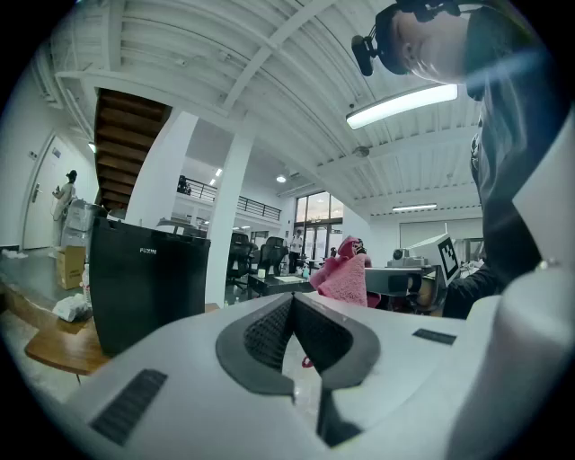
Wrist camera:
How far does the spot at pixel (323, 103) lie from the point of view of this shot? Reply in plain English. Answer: Relative to the camera, the spot at pixel (323, 103) sits at a depth of 127.6 cm.
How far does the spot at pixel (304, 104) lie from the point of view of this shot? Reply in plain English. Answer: Relative to the camera, the spot at pixel (304, 104) sits at a depth of 133.1 cm.
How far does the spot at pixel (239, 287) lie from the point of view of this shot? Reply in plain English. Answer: Relative to the camera, the spot at pixel (239, 287) sits at a depth of 252.2 cm.
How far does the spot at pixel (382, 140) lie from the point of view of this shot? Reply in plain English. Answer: Relative to the camera, the spot at pixel (382, 140) sits at a depth of 162.5 cm.
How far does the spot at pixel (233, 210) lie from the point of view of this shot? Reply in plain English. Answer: Relative to the camera, the spot at pixel (233, 210) sits at a depth of 137.8 cm.
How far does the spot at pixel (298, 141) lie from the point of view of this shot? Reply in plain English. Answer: Relative to the camera, the spot at pixel (298, 141) sits at a depth of 199.9 cm.
